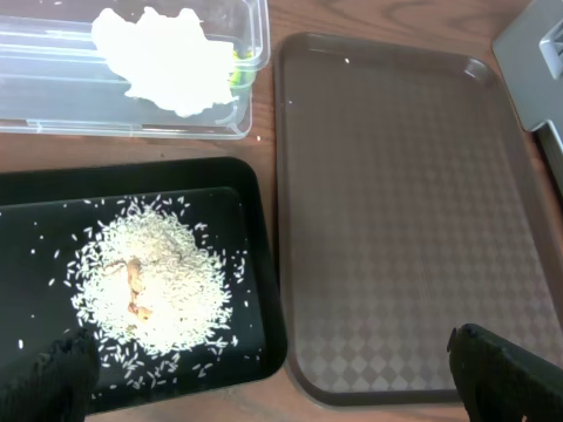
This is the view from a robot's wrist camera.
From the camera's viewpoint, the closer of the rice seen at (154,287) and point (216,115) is the rice seen at (154,287).
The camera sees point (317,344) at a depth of 32.6 cm.
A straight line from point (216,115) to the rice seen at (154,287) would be 17.7 cm long.
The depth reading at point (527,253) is 40.7 cm.
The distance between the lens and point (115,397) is 27.9 cm.
